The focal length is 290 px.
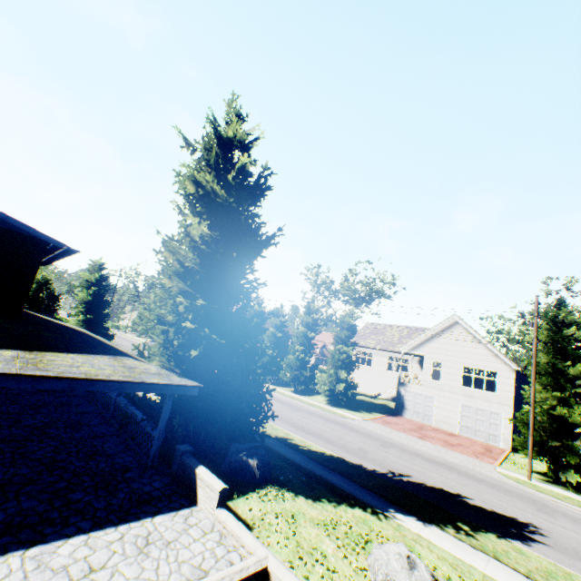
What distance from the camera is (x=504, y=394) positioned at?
25.6m

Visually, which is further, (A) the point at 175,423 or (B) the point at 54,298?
(B) the point at 54,298

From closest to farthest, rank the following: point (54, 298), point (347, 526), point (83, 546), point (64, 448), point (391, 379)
point (83, 546) < point (347, 526) < point (64, 448) < point (54, 298) < point (391, 379)

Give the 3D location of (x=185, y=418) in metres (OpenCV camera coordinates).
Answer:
(-4.13, 5.03, 11.45)

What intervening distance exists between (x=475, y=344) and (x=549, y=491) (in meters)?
13.5

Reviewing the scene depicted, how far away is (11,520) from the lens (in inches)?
252

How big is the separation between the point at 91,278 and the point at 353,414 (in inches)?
1191

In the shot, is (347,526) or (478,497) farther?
(478,497)

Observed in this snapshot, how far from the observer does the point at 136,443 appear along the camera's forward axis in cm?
1166

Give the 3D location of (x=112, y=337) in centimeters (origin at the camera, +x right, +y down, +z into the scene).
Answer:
(-1846, 484, 3006)

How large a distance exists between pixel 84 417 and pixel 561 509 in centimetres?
2345

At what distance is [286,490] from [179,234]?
10.3 metres

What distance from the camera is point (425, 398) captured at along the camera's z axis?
97.8 ft

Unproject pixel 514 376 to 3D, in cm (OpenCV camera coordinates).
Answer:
(1964, 753, 2550)

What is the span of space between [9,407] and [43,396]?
2369 millimetres

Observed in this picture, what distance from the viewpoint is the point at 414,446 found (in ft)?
68.6

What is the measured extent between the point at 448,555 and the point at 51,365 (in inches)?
494

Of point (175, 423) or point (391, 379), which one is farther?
point (391, 379)

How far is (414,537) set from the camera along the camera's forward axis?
9.03m

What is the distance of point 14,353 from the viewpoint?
796 centimetres

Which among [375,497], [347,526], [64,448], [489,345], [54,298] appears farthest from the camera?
[54,298]

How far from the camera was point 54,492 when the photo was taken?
25.0 ft

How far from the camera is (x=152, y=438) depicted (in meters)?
10.5
